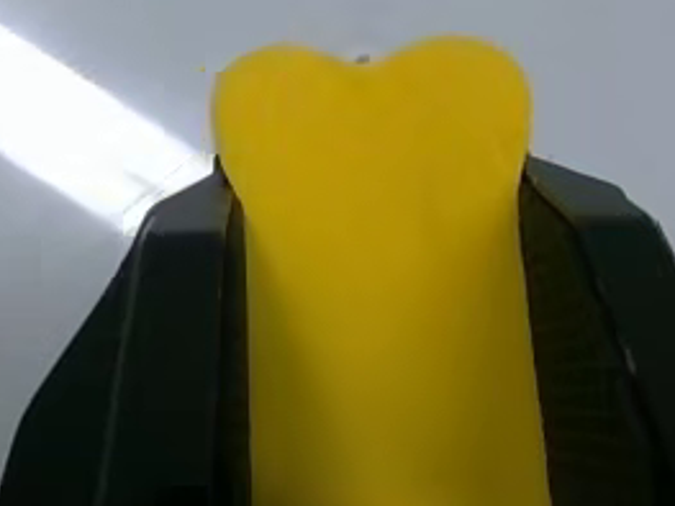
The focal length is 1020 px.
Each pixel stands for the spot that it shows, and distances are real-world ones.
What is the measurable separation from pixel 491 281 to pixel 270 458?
1.01 inches

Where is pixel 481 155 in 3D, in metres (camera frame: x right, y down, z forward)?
(0.014, -0.010, 0.100)

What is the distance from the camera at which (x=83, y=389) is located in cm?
6.9

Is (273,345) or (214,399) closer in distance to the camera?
(214,399)

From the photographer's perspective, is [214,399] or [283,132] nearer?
[214,399]

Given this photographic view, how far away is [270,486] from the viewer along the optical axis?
0.092 m

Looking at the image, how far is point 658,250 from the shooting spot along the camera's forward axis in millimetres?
80

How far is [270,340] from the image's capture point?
94mm

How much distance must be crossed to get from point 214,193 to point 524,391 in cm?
3.3

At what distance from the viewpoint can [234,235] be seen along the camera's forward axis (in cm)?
9.0

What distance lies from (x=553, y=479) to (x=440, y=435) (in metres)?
0.010

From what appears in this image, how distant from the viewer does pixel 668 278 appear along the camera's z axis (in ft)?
0.252

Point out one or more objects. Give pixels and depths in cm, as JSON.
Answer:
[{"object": "eraser", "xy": [375, 319], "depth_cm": 9.5}]

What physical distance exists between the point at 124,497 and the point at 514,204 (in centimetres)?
5.1

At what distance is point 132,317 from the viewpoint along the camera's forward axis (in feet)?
0.240

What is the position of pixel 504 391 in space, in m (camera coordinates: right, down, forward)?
(0.015, 0.012, 0.094)

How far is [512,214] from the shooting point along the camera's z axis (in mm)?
98
